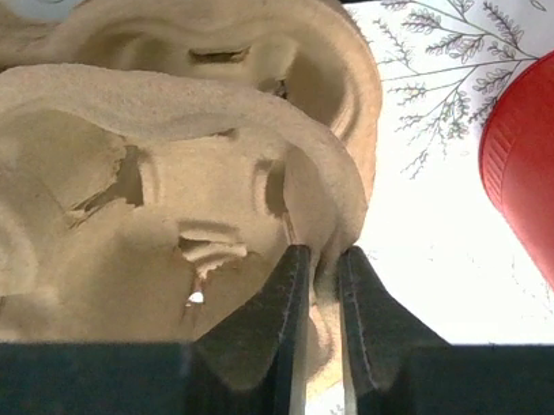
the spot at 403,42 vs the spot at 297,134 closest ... the spot at 297,134
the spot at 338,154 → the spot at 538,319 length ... 263 mm
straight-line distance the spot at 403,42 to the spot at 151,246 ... 137 mm
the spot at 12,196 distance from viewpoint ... 149 mm
